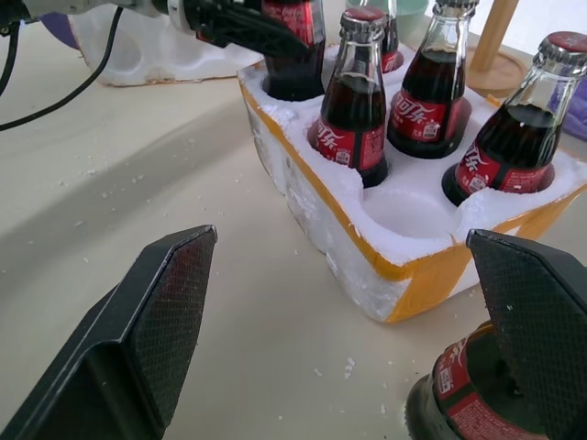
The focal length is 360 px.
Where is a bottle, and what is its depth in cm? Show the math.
Position in the image: (351, 124)
Edge pixels: (324, 98), (383, 96)
Apparent size = sqrt((383 - 324)**2 + (98 - 96)**2) = 59 px
Actual size ~ 3.9 cm
Distance = focal length * actual size / apparent size = 360 * 3.9 / 59 = 23.8 cm
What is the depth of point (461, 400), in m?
0.161
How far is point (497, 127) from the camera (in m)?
0.222
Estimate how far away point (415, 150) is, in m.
0.294
